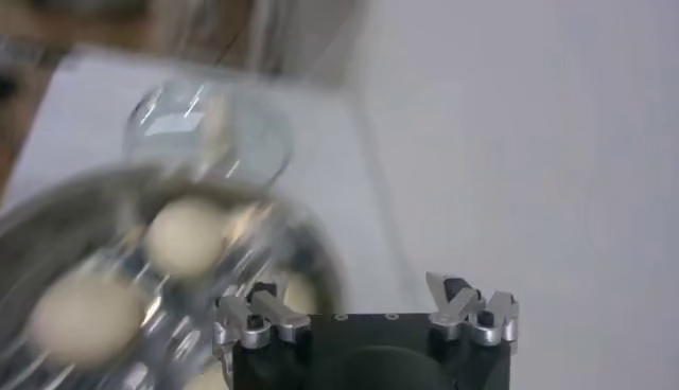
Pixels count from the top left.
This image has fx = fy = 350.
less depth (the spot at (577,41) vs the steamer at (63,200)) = the steamer at (63,200)
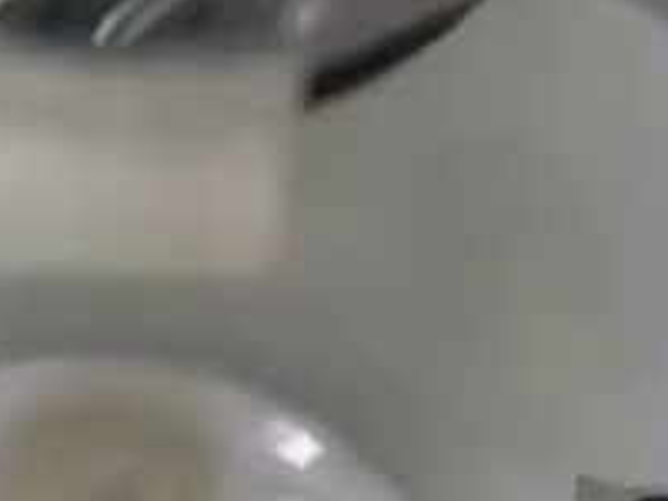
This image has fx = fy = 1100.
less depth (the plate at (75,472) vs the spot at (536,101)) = the plate at (75,472)
